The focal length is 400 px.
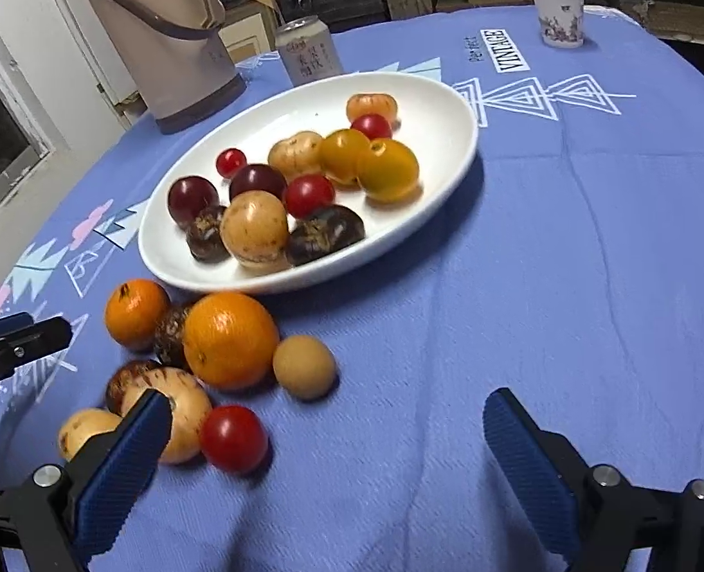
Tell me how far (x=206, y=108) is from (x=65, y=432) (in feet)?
1.635

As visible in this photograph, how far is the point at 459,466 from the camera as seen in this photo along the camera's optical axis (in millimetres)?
137

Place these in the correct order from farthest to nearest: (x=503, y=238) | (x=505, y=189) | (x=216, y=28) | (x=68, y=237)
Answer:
(x=216, y=28) → (x=68, y=237) → (x=505, y=189) → (x=503, y=238)

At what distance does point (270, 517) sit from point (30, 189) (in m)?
1.491

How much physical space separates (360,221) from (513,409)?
13.2 centimetres

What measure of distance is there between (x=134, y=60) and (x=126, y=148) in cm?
16.6

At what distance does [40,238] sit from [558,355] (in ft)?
1.982

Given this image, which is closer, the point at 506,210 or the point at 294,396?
the point at 294,396

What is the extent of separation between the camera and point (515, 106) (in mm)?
292

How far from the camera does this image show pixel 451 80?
1.173 ft

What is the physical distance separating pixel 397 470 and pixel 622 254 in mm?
156

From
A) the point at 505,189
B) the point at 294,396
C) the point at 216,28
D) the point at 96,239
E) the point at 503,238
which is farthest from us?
the point at 216,28

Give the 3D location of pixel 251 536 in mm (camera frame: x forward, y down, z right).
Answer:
(138, 106, -41)

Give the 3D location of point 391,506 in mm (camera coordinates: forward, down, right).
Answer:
(134, 84, 16)

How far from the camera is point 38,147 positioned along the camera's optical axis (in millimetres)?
1098

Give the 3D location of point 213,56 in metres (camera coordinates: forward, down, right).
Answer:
(0.481, -0.336, -0.197)

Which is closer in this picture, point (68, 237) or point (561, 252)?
point (561, 252)

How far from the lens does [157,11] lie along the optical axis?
0.384 metres

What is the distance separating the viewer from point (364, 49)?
0.502 meters

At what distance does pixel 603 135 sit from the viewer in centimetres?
23.5

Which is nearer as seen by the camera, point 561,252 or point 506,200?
point 561,252

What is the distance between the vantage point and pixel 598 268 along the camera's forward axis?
0.173 metres

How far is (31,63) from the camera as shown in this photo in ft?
3.001
